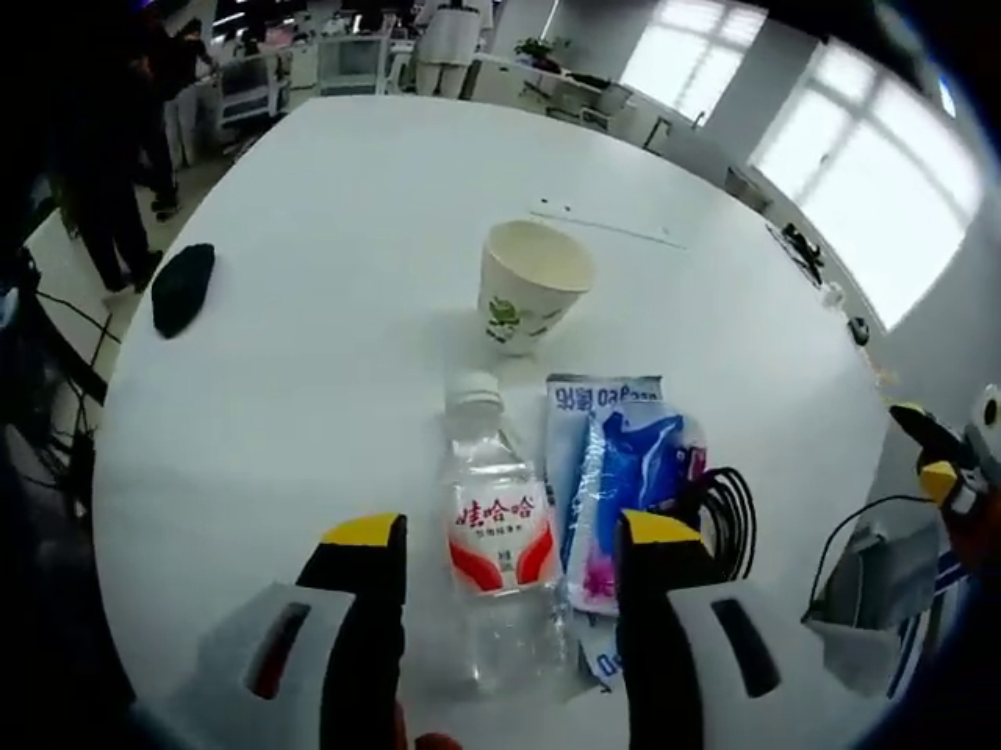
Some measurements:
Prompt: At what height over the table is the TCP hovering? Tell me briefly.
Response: The drop is 6.8 cm.

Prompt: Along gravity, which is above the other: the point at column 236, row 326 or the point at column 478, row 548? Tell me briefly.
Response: It's the point at column 478, row 548.

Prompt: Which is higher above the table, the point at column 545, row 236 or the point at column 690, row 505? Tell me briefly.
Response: It's the point at column 545, row 236.

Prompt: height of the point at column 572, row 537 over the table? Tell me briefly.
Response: It's 1.7 cm up.

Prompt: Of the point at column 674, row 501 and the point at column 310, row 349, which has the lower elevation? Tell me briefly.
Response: It's the point at column 310, row 349.

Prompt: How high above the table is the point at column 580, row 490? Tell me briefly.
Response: It's 1.9 cm up.

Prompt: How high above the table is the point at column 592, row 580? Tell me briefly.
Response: Its height is 1.9 cm.

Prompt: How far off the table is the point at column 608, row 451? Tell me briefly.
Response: It's 2.2 cm up.

